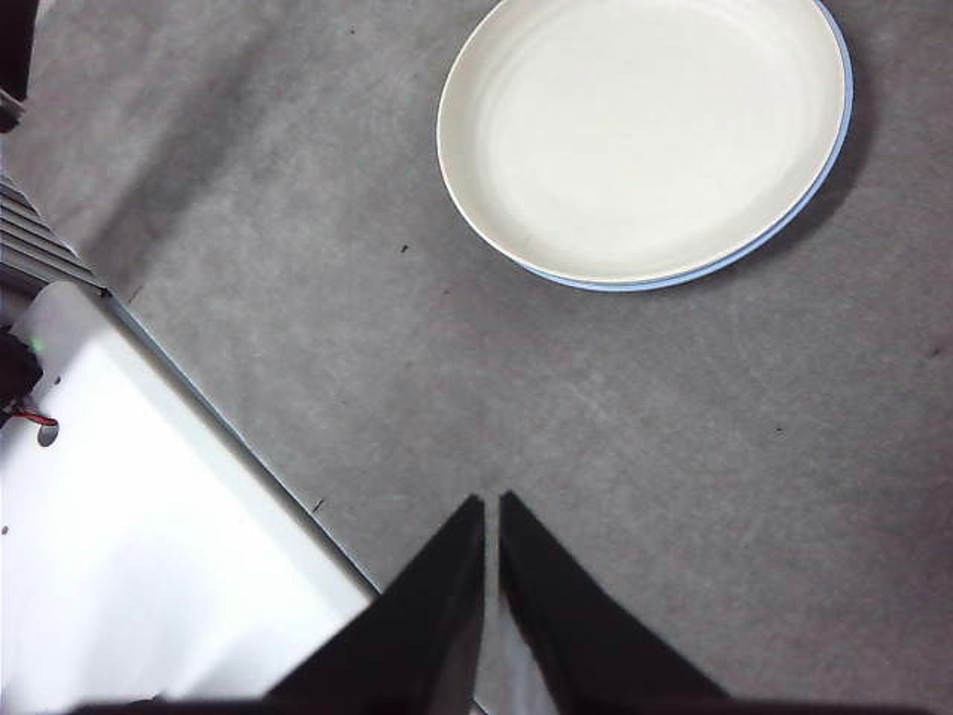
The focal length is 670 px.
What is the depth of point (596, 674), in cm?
6.9
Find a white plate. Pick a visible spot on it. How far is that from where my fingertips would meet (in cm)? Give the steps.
Where the fingertips would meet: at (493, 516), depth ≈ 12.3 cm
White plate: at (630, 142), depth ≈ 36.9 cm
Forward = object depth − fingertip depth = 36.9 − 12.3 = 24.6 cm
Right of the fingertips ≈ 7.7 cm
Down from the fingertips ≈ -14.7 cm
Distance = √(forward² + right² + down²) = √(24.6² + 7.7² + (-14.7)²) = 29.7 cm
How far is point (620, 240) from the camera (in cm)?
35.1
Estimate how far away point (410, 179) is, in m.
0.420
